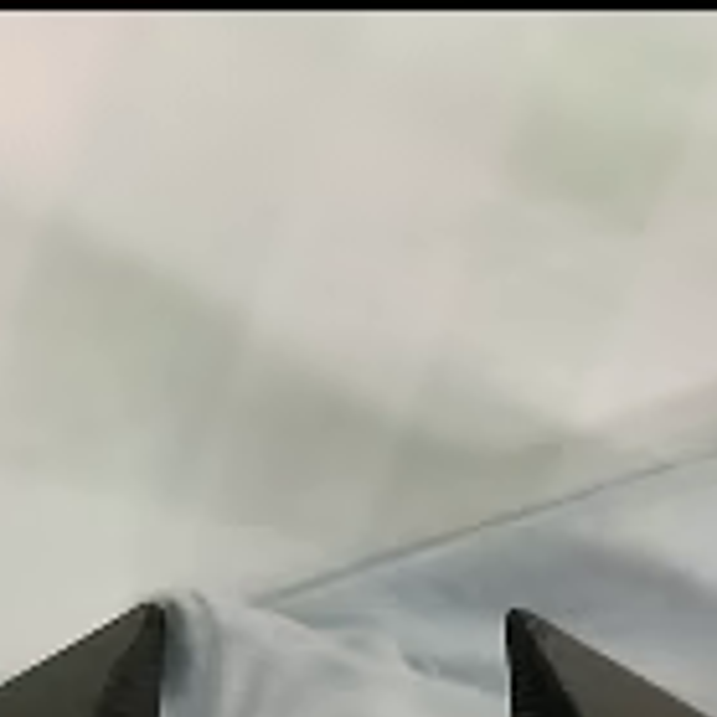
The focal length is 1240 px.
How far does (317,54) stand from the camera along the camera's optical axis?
223 mm

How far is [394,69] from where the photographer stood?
23.0 cm

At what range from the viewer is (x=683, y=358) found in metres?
0.28

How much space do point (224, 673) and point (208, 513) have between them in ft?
0.11

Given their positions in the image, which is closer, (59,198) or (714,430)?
(59,198)

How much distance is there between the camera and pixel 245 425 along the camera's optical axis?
0.757ft

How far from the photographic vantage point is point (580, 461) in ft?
0.88

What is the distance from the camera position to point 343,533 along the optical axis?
0.803 feet

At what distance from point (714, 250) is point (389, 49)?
90 mm

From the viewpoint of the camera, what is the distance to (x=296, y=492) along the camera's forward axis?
9.39 inches

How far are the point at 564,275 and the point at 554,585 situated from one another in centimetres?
6.9

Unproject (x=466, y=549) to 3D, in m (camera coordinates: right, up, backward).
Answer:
(0.023, -0.040, -0.259)

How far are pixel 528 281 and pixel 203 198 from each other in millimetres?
71

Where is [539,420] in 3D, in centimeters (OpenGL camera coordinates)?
(3.8, -1.3, -26.1)

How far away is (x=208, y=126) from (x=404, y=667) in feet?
0.39

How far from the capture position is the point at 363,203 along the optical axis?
9.15 inches

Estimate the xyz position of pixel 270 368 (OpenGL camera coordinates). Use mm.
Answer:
(-16, -2, -231)

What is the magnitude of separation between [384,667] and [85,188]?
0.378 ft

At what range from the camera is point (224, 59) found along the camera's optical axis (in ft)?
0.71
